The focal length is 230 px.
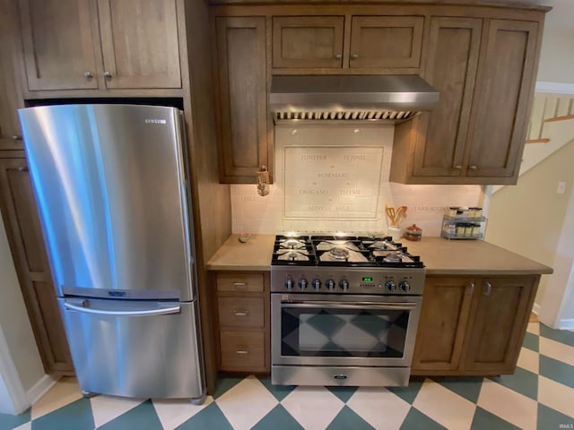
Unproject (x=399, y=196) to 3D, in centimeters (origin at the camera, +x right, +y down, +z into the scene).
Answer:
(94, -15, 193)

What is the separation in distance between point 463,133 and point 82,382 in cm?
300

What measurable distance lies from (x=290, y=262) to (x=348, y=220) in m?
0.81

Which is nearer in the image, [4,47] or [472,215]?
[4,47]

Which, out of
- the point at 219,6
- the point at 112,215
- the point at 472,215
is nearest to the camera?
the point at 112,215

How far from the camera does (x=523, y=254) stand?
2.46 m

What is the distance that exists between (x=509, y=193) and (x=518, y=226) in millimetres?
396

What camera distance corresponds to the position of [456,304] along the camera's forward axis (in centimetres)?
147

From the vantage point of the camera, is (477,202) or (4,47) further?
(477,202)

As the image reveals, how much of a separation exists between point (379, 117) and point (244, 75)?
3.12ft

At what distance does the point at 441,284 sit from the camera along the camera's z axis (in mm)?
1434

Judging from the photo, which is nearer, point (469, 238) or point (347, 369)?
point (347, 369)

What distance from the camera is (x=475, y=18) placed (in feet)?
4.64

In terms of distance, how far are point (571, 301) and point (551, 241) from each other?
0.56m

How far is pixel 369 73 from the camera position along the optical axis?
4.81ft

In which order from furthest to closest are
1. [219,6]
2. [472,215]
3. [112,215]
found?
1. [472,215]
2. [219,6]
3. [112,215]

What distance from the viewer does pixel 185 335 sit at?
1.36 metres

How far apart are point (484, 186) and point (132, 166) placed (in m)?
2.47

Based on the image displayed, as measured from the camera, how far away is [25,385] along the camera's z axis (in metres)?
1.48

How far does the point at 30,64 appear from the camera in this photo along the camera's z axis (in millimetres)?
1179

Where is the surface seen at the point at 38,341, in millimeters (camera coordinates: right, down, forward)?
(-1679, 856, 1556)

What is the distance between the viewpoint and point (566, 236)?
204 cm

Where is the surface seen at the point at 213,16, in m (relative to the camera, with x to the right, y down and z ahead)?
(-0.46, -1.22, 1.42)
